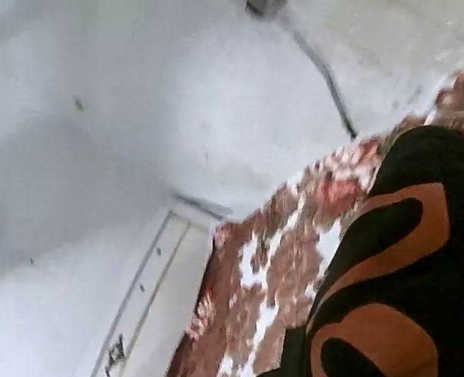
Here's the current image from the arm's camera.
Q1. Give an estimate of the distance between point x=31, y=86 and the pale wall at pixel x=81, y=103.
A) 11.4 inches
B) 24.8 inches
A1. A

Q2. What is the distance between the camera and the pale wall at pixel x=81, y=103?
A) 27.3 inches
B) 47.3 inches
A2. B

Q3. Which has the larger distance to the camera, point x=227, y=270 or point x=296, y=370?
A) point x=227, y=270
B) point x=296, y=370
A3. A

Q4. Give me the range from the camera to point x=276, y=332.
A) 29.0 inches
B) 18.6 inches
A4. A

Q5. From where the camera is, is point x=373, y=85 the more distant one compared to point x=31, y=86?
A) Yes
B) No
A5. B

Q6. please estimate depth for point x=227, y=30
A) 51.3 inches
B) 16.2 inches
C) 28.9 inches
A6. C

Q7. Work out how far point x=227, y=30 is from point x=249, y=97.
A) 11.5 inches
B) 4.6 inches
C) 2.9 inches
D) 7.2 inches
A7. D

Q8. I'd like the distance from the camera to point x=249, y=97.
A) 33.9 inches
B) 70.8 inches
A8. A

